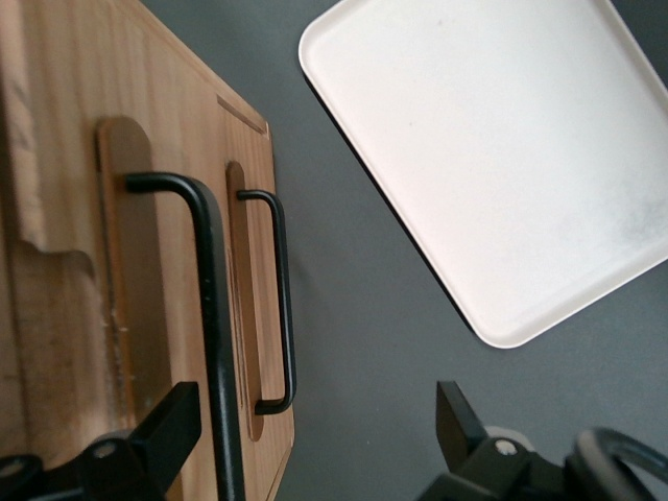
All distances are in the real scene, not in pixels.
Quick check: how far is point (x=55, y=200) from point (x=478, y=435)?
5.3 inches.
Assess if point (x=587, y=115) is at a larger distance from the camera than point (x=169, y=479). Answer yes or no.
Yes.
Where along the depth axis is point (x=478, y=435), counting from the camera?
4.1 inches.
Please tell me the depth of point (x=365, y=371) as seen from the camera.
16.9 inches.
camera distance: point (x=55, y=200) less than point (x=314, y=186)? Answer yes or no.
Yes.
